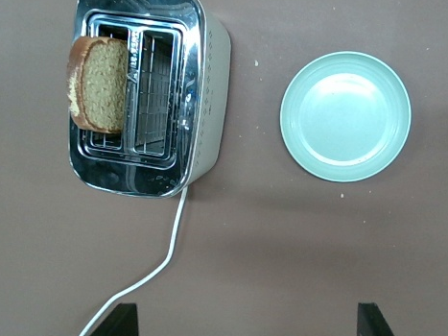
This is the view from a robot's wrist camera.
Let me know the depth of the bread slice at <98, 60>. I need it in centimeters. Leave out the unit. 39.6
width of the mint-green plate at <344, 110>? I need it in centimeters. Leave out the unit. 19.7
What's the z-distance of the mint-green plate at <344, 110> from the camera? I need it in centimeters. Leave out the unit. 58.1
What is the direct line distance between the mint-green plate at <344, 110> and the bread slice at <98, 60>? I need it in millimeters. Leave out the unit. 353
